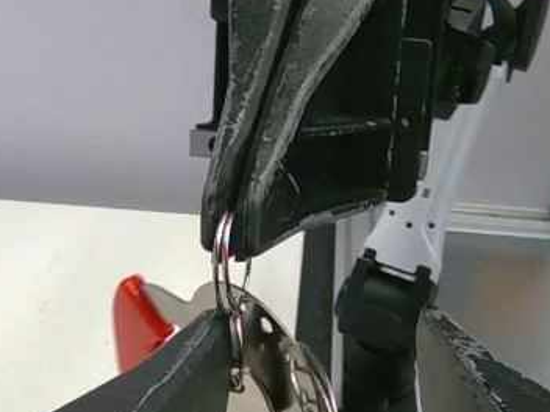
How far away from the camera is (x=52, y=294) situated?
0.723m

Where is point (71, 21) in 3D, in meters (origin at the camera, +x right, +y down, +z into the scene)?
(-0.223, -0.203, 0.780)

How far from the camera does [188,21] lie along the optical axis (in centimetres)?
76.5

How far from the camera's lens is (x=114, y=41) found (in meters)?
0.787

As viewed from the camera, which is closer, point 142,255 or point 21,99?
point 142,255

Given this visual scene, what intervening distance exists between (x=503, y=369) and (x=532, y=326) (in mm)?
656

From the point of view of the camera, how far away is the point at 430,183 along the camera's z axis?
0.544m

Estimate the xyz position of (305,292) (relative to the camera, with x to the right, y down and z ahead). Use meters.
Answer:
(0.035, 0.095, 0.739)

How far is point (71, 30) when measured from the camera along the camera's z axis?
787mm

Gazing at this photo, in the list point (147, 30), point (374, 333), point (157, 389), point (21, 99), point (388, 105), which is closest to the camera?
point (157, 389)

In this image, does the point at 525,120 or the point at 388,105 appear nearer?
the point at 388,105

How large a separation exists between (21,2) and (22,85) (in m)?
0.100

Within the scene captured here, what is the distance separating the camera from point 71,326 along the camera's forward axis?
0.684 m

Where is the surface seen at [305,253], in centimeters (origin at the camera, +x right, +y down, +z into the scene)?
(3.7, 5.6, 79.2)

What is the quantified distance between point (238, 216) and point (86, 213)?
72.8cm

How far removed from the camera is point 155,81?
2.658 feet

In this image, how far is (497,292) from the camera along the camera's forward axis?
2.446ft

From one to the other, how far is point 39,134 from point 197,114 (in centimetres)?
20.2

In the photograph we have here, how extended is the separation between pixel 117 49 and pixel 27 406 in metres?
0.402

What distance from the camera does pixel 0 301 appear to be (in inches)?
28.05

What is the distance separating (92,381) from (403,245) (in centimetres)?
31.1

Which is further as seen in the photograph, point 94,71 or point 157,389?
point 94,71

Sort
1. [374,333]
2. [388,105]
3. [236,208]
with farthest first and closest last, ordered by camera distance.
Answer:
1. [374,333]
2. [388,105]
3. [236,208]
